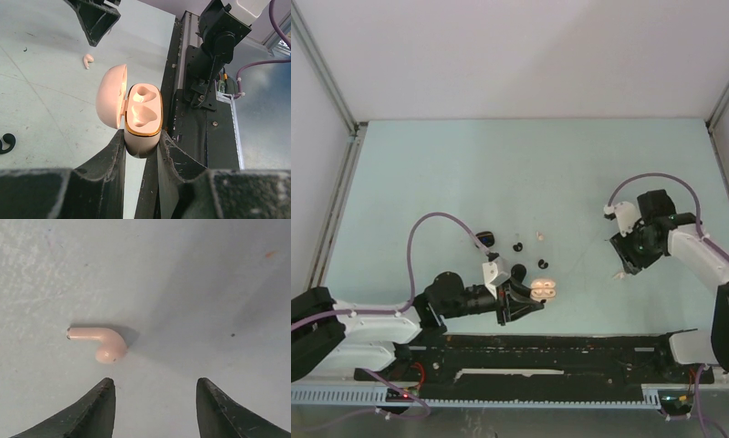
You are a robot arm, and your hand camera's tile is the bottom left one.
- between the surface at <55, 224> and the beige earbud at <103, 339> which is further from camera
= beige earbud at <103, 339>
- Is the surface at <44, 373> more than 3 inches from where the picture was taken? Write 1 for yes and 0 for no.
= 1
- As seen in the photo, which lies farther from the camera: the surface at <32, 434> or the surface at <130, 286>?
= surface at <130, 286>
